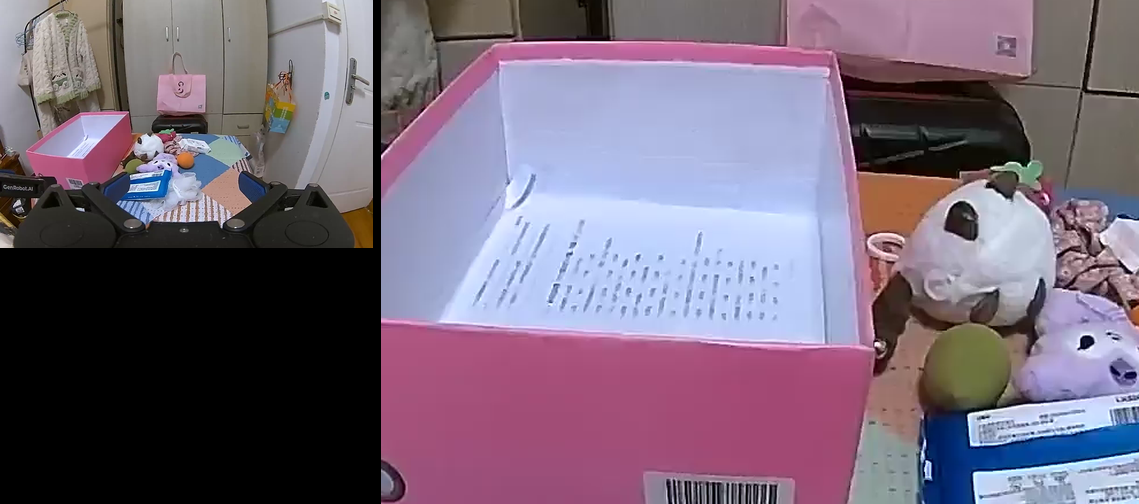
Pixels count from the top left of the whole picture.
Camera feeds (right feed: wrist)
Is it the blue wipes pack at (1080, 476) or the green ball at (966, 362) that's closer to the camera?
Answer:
the blue wipes pack
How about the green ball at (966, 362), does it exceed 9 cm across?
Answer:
no
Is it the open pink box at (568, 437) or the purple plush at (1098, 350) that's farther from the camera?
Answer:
the purple plush
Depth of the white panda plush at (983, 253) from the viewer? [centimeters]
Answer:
roughly 39.5 cm
